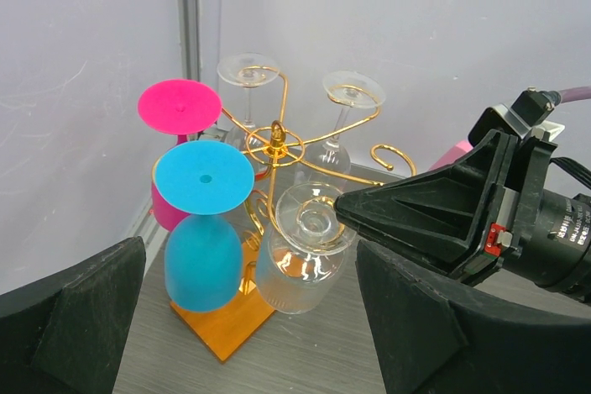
sideways move to the blue goblet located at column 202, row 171	left: 37 millimetres
TCP to the blue goblet along tool axis	115 millimetres
